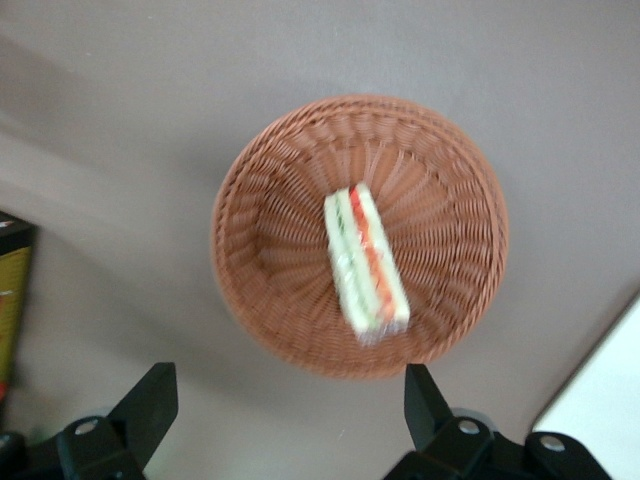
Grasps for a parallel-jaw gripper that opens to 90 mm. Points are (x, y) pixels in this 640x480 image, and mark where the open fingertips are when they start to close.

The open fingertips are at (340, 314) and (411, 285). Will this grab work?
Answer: Yes

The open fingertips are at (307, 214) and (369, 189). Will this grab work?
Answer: No

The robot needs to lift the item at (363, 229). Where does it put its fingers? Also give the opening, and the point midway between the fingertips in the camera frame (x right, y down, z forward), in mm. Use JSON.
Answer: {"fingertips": [[337, 291], [414, 296]], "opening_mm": 67, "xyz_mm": [46, 43, 339]}

